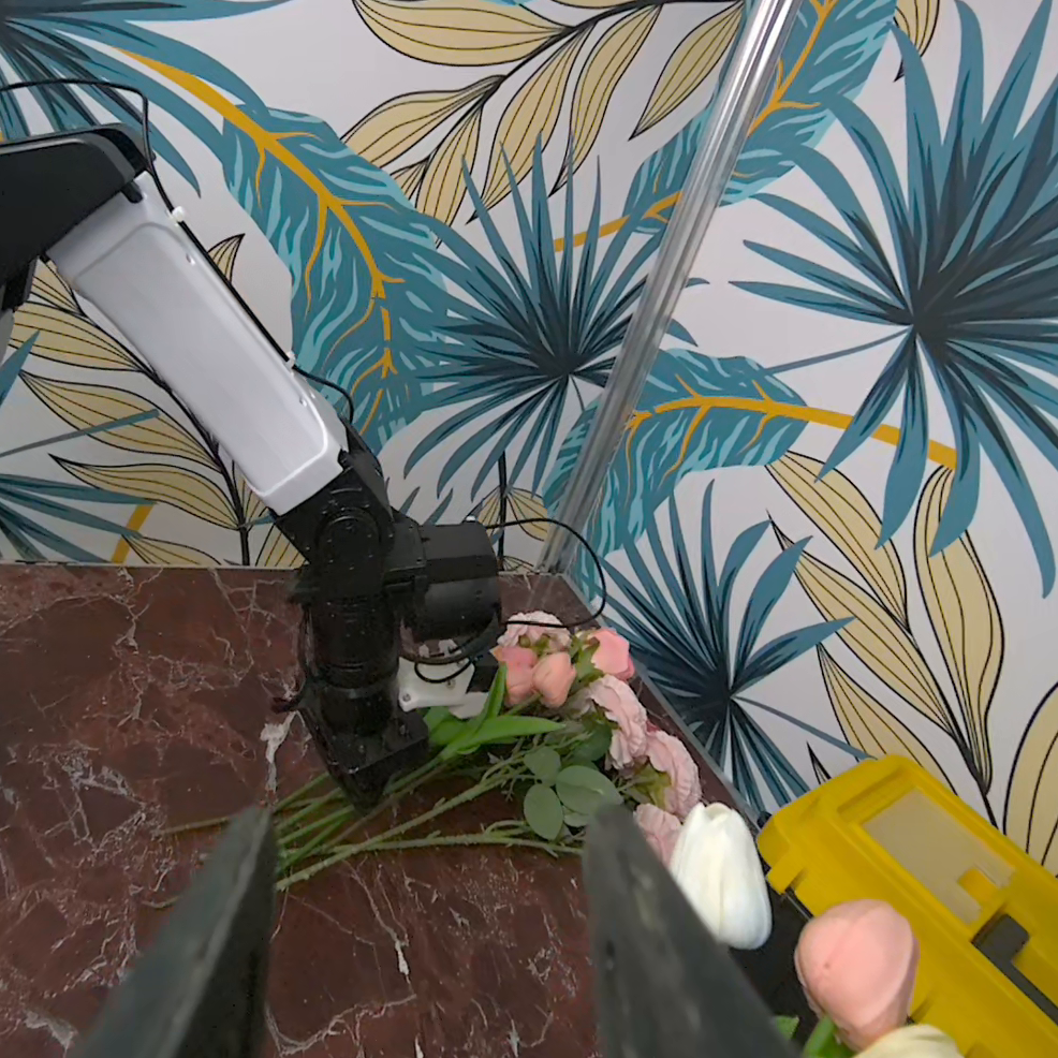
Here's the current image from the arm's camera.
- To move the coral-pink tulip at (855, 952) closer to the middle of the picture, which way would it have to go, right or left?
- left
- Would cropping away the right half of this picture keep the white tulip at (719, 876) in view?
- no
